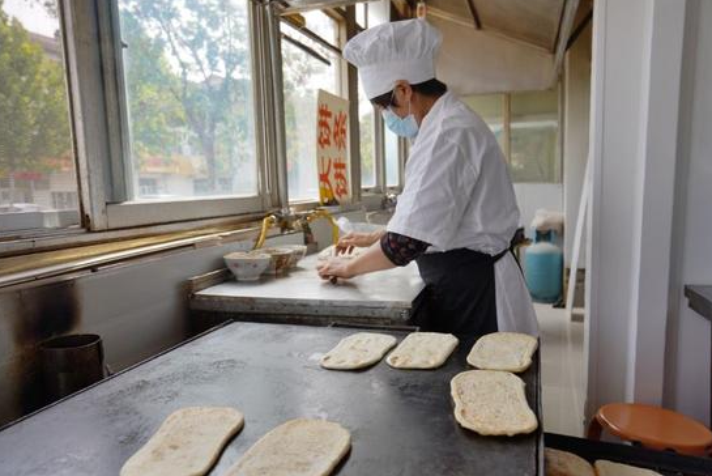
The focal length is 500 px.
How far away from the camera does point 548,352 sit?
4053 millimetres

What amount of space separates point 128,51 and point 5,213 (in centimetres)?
74

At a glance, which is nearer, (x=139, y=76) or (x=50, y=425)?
(x=50, y=425)

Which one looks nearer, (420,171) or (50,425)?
(50,425)

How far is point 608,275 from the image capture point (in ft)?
6.84

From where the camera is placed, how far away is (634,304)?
200 centimetres

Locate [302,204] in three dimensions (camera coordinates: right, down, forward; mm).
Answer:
(-338, -208, 3158)

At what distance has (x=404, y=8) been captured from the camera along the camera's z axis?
19.0ft

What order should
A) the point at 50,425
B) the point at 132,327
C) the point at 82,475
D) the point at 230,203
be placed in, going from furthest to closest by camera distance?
the point at 230,203, the point at 132,327, the point at 50,425, the point at 82,475

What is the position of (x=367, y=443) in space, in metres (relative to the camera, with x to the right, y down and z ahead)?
(0.02, 0.35, 0.83)

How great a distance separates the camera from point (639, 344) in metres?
1.96

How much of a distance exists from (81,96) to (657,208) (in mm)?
1993

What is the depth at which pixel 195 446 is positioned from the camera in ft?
2.68

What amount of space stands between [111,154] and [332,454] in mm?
1311

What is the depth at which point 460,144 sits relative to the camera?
173cm

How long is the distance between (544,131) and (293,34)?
456cm

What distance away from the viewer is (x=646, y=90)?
6.20 ft

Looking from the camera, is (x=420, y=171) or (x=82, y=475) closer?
(x=82, y=475)

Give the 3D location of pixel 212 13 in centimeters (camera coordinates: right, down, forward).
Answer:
(-64, -100, 227)

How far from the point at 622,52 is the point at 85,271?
2044 millimetres

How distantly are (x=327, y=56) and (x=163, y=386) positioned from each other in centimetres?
309

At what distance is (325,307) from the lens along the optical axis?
5.69ft

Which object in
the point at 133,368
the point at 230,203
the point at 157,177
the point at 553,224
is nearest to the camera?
the point at 133,368
